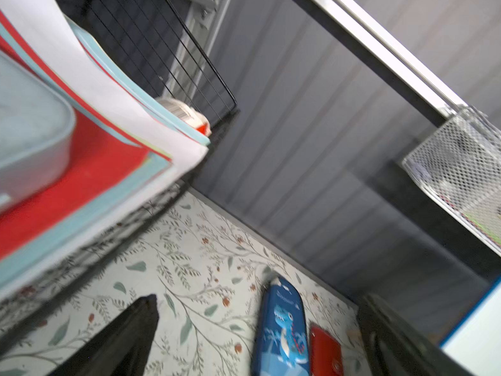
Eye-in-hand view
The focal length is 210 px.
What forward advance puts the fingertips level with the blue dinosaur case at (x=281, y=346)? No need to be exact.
16 cm.
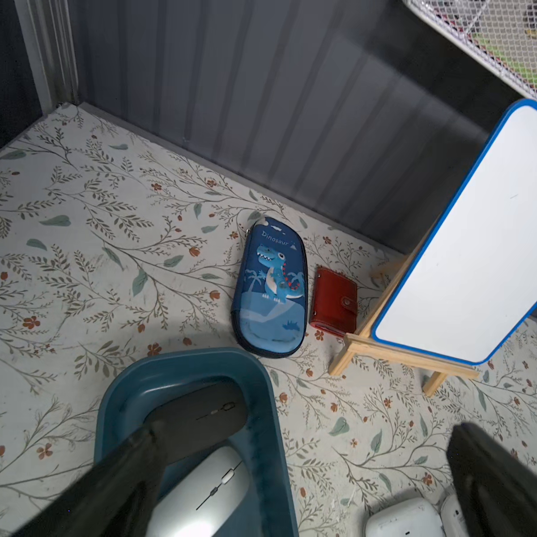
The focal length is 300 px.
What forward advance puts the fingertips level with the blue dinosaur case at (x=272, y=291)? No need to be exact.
31 cm.
